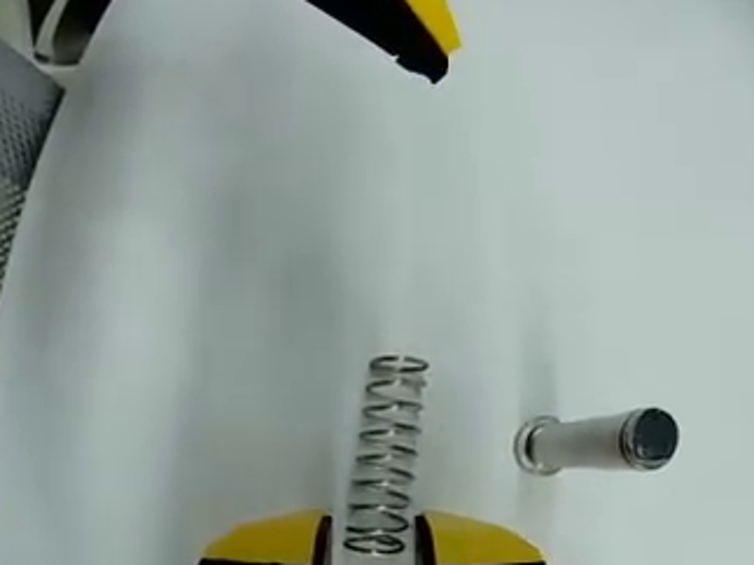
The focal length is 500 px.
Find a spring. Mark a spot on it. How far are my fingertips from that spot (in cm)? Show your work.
Where the fingertips would meet: at (370, 529), depth ≈ 12.5 cm
Spring: at (379, 498), depth ≈ 12.1 cm
Ahead = object depth − fingertip depth = 12.1 − 12.5 = -0.4 cm
Right of the fingertips ≈ 0.2 cm
Down from the fingertips ≈ -1.1 cm
Total distance = √(ahead² + right² + down²) = √((-0.4)² + 0.2² + (-1.1)²) = 1.2 cm
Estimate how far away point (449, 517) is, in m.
0.102
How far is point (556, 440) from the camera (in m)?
0.108
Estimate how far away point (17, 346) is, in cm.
13.8
